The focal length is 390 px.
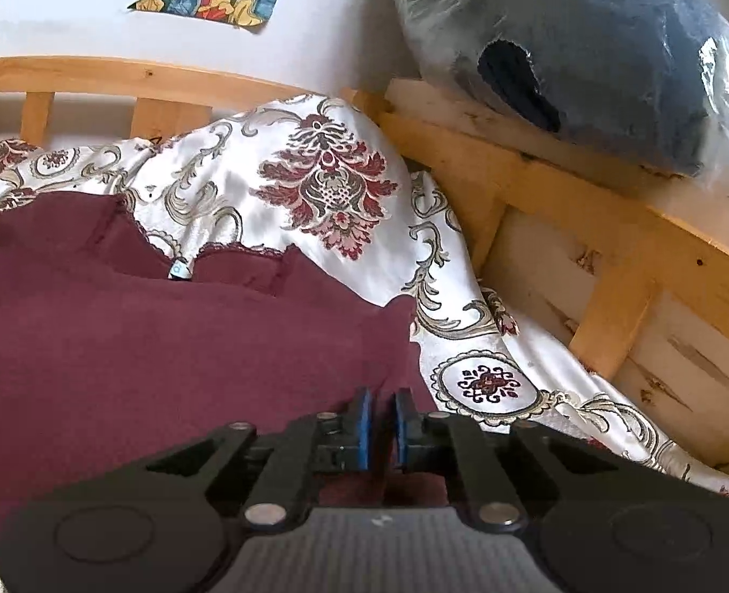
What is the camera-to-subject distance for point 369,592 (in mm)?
40

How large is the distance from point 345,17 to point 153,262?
554mm

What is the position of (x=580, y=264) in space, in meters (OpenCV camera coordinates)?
(0.199, -0.031, 0.331)

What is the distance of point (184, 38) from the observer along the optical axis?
0.493 m

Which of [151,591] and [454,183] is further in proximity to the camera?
[454,183]

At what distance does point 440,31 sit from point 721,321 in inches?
15.84

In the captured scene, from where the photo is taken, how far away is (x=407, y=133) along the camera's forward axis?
0.540m

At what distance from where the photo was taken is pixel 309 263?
1.031 ft

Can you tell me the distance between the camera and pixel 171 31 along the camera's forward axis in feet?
1.565

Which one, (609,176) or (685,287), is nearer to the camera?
(685,287)

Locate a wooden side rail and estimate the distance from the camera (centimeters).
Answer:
(619, 230), 27.7 centimeters

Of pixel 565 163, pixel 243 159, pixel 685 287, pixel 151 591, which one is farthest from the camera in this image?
pixel 243 159

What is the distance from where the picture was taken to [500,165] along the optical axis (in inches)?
15.19

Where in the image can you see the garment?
[138, 333]

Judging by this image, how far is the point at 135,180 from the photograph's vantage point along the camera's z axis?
1.223 ft

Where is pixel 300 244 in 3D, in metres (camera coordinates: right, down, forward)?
(-0.058, -0.047, 0.360)

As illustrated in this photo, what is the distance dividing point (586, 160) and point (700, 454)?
0.279m

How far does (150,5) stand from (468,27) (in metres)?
0.493

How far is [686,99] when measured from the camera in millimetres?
161
